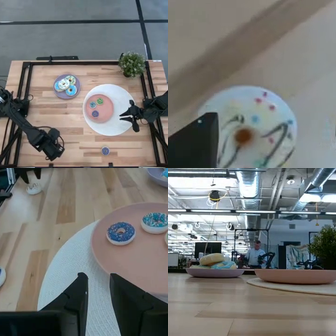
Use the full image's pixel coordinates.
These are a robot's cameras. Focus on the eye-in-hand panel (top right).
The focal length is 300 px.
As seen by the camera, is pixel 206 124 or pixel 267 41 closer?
pixel 206 124

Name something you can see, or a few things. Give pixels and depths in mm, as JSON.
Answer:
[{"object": "cream mini donut", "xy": [249, 147], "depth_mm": 147}]

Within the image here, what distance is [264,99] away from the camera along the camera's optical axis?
0.14 metres

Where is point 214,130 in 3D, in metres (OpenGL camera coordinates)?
(-0.012, -0.015, -0.097)

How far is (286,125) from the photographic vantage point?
14.7 cm

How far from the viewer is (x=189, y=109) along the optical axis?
0.471ft

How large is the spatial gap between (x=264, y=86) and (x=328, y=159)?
0.06 meters

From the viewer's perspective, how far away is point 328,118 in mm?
156

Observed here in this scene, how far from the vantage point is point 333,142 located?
0.16 meters

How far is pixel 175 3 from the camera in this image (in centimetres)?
12.5

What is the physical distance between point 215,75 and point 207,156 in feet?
0.18

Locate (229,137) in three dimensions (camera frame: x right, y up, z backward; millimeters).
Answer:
(-11, -25, -144)

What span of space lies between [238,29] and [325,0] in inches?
1.59

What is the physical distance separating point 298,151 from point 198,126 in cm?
8.3

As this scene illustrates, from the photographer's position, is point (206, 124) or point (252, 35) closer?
point (206, 124)

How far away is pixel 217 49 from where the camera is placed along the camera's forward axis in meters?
0.14

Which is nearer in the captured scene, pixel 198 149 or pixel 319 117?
pixel 198 149

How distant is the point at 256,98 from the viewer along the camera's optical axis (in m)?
0.14
